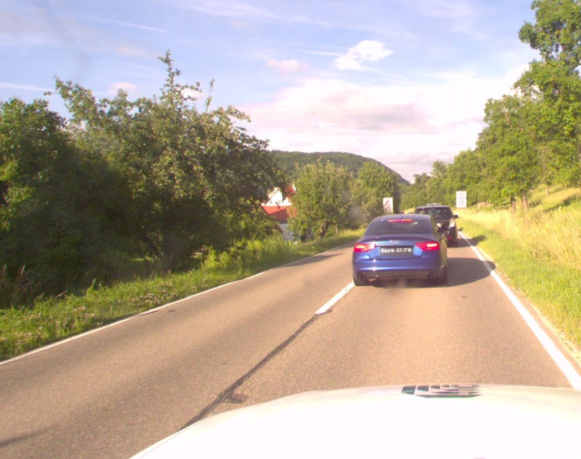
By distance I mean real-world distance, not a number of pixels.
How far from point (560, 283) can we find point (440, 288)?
2.20 m

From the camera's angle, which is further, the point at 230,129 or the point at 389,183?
the point at 389,183

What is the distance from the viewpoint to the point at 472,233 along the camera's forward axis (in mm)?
23285

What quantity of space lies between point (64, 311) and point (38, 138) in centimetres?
466

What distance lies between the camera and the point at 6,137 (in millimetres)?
10557

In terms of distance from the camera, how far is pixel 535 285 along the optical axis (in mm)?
7359

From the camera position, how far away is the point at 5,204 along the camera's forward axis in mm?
12516

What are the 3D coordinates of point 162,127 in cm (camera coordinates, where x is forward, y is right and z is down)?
(1740, -386, -331)

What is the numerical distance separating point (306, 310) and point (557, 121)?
13949 millimetres

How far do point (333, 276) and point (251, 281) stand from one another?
1.82 m

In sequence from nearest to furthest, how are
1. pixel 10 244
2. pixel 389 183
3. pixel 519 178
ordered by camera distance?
pixel 10 244 → pixel 519 178 → pixel 389 183

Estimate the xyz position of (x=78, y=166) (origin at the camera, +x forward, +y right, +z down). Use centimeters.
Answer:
(1199, -425, -138)

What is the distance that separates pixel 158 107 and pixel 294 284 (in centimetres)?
1008

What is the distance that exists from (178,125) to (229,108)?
185 cm

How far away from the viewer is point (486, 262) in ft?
38.7

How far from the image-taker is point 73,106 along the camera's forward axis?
51.9 ft

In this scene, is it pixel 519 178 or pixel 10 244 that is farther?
pixel 519 178

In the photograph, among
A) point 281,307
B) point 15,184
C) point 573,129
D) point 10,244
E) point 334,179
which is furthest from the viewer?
point 334,179

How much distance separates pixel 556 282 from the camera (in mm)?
6986

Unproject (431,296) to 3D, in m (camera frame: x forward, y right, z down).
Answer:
(7.81, 2.39, 1.14)

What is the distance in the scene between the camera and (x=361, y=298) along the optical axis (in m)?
8.09

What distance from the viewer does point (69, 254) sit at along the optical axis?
11039mm
